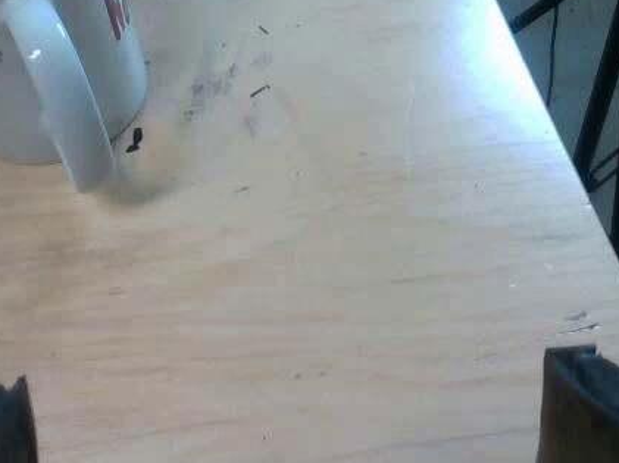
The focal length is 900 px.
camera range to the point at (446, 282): 12.4 in
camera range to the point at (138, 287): 12.7 in
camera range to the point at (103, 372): 11.9 in
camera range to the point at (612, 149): 47.3 in
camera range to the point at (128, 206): 13.5 in
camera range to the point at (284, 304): 12.4 in
